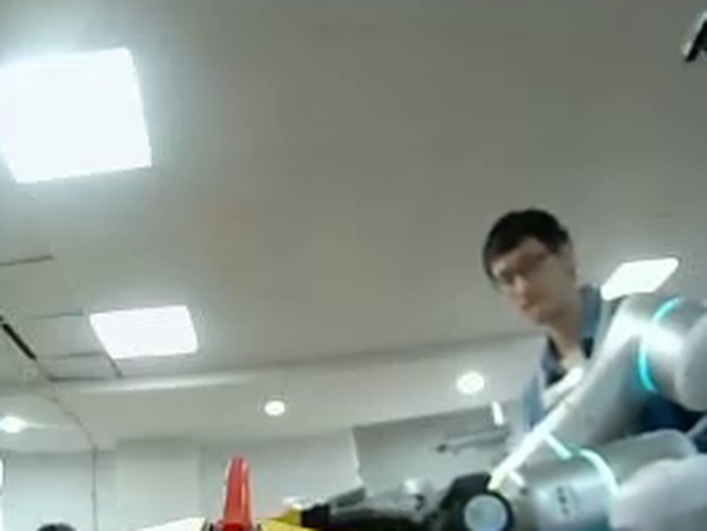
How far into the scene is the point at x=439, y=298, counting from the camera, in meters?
3.772 m
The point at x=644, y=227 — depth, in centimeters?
353.5 cm
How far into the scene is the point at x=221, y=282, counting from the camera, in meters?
3.055 m
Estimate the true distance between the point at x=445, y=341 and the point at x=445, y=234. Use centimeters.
149.6 cm
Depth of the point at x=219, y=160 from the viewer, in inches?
89.1 in
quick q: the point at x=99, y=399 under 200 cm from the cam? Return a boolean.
False
